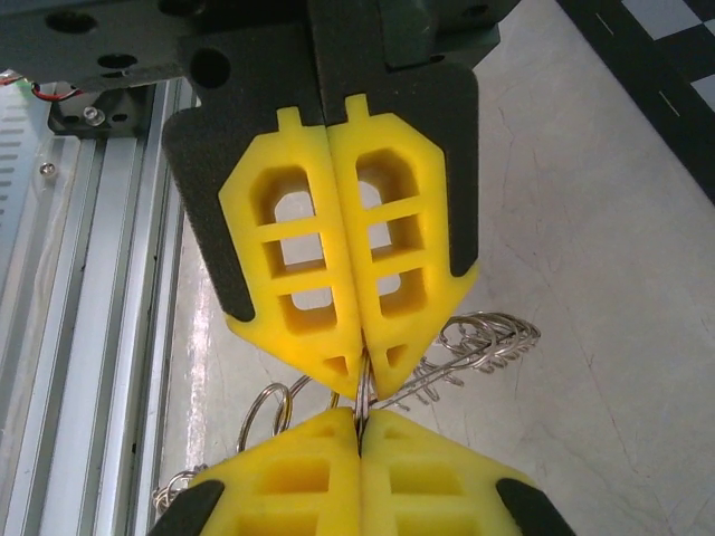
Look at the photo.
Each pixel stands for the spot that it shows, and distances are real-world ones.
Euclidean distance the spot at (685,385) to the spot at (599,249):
95 mm
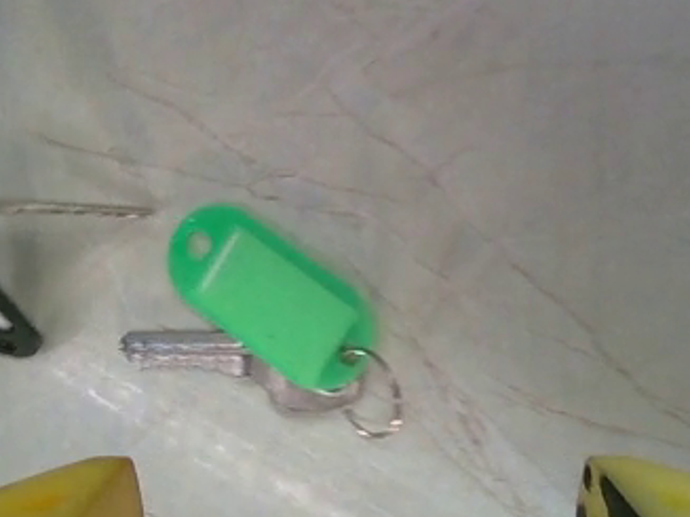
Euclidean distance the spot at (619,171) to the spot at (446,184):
32 mm
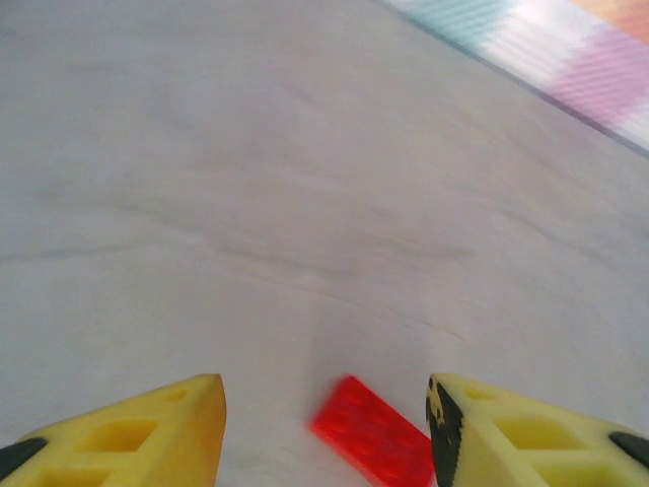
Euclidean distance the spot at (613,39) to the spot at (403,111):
232 mm
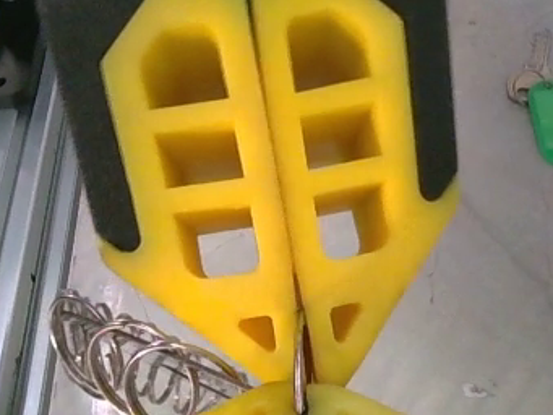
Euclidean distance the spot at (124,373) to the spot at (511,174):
185 mm
